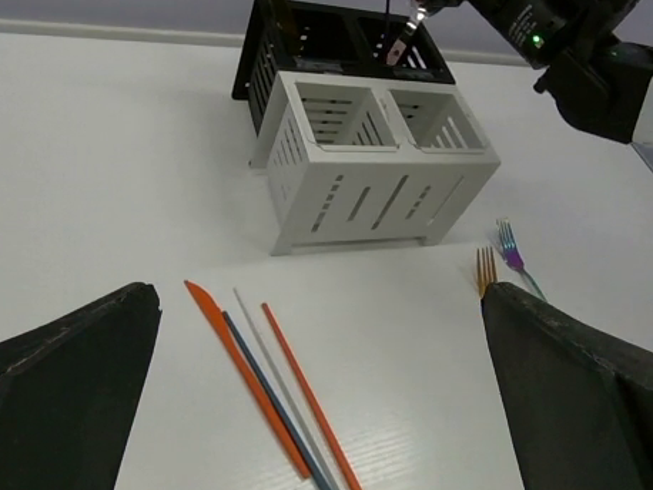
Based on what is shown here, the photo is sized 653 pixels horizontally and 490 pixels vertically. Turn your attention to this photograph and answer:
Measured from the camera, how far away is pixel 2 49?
562mm

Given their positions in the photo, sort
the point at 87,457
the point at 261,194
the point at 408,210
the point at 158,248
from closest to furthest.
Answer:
1. the point at 87,457
2. the point at 158,248
3. the point at 408,210
4. the point at 261,194

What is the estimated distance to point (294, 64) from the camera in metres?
0.484

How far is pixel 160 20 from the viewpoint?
665 millimetres

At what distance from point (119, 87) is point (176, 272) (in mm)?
232

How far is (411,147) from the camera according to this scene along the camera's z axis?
18.36 inches

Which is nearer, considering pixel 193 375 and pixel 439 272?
pixel 193 375

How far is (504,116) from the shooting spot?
0.778 m

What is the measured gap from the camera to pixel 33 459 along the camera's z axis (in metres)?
0.094

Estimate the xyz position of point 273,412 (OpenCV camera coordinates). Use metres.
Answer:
(-0.041, 0.128, 0.432)

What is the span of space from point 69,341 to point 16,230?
0.408 metres

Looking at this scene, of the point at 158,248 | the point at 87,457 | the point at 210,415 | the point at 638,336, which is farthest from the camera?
the point at 638,336

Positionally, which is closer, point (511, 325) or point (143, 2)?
point (511, 325)

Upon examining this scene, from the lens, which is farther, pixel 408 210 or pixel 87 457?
pixel 408 210

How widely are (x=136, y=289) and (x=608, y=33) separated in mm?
405

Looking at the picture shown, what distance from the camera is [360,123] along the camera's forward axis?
1.693 ft

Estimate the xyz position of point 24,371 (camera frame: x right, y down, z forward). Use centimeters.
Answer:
(-4.9, 2.0, 9.1)

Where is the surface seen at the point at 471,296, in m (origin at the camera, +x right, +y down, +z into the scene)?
(0.147, 0.053, 0.566)

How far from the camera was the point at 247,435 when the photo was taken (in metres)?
0.419

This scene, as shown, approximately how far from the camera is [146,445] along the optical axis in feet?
1.292

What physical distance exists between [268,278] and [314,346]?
75 mm

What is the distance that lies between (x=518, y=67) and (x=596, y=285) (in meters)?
0.405

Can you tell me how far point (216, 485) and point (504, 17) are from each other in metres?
0.407
